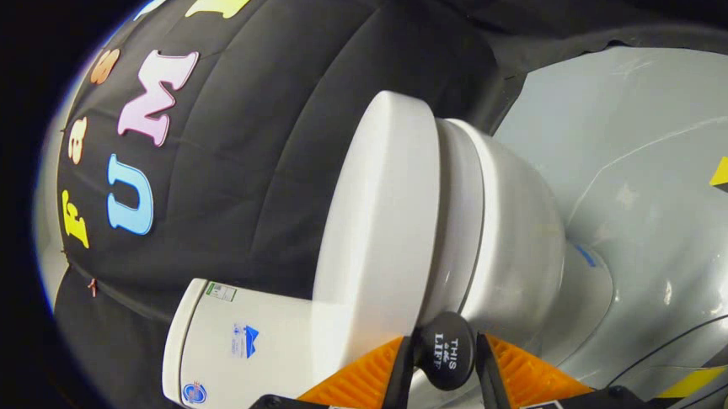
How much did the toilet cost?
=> The photo doesn't show what the toilet cost, so I can't tell.
Checking: how far is the white tank at (241, 352) from my camera right now? Reply in plain English.
=> The camera is 33.9 cm from the white tank at (241, 352).
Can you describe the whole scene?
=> A white toilet with a few stickers on it stands on a shiny grey floor, and the view is tilted sideways. Behind it hangs dark fabric decorated with colourful letters. At the bottom edge are the gripper's orange and black fingers, with a round black piece with white writing between them.
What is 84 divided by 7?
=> It is 12.
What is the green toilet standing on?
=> The toilet is white, not green; it stands on a shiny grey floor.
Tell me how far into the scene point (357, 385) sits, measured from the camera. Reply in plain English.
=> Roughly 8.2 cm from the viewpoint.
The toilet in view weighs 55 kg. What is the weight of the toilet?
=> The toilet weighs 55 kg.
Looking at this photo, what's the depth of point (283, 180)? Reply in plain English.
=> Depth: 76.4 cm.
